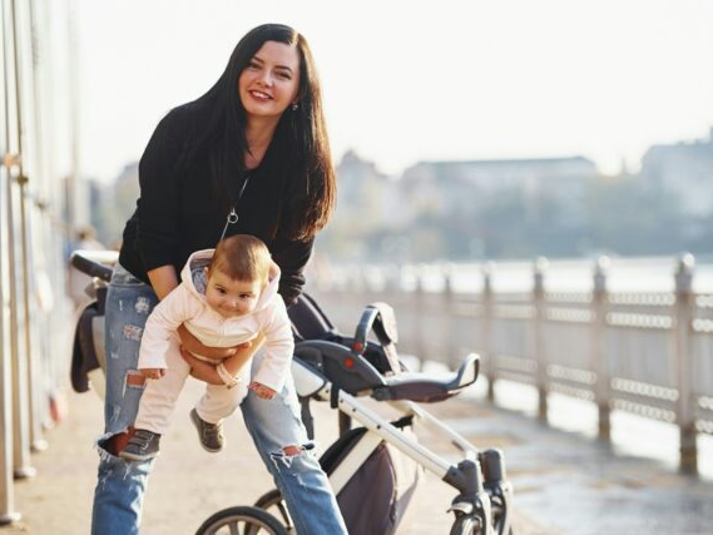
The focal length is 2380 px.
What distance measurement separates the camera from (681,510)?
40.7ft

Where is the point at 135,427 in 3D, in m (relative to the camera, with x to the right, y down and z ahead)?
(-0.63, 0.46, 6.77)

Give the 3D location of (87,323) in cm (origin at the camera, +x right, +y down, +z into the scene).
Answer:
(-92, 19, 807)

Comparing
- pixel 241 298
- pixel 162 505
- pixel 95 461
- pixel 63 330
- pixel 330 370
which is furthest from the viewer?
pixel 63 330

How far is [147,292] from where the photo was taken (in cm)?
701

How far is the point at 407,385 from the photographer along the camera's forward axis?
25.7 ft

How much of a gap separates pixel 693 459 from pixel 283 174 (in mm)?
8703

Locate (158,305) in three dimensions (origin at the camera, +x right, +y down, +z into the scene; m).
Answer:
(-0.55, 0.11, 6.64)

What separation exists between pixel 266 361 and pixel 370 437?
1.08 metres

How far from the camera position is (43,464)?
1396 cm

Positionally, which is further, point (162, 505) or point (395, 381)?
point (162, 505)

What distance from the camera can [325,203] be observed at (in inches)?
280

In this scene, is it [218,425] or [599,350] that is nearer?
[218,425]

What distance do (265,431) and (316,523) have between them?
0.32 metres

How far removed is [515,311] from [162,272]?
1529 centimetres

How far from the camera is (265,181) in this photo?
23.1 feet

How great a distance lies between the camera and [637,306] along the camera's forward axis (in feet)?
56.3

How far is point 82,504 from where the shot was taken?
458 inches

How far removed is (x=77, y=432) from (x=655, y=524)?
6.28 meters

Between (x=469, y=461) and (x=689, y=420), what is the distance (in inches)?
323

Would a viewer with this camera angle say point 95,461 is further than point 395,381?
Yes

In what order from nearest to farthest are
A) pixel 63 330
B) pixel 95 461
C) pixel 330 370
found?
pixel 330 370 → pixel 95 461 → pixel 63 330

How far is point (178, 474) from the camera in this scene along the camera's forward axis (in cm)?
1331
